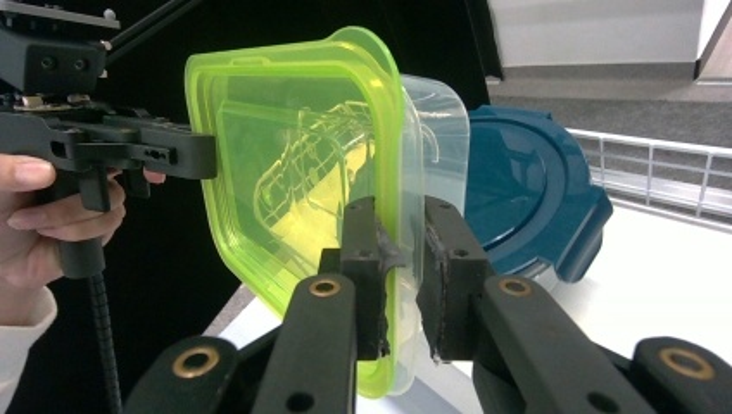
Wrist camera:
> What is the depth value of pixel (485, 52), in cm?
~198.0 centimetres
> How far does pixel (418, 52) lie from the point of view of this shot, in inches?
~58.8 inches
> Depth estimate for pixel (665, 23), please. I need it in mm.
~1438 millimetres
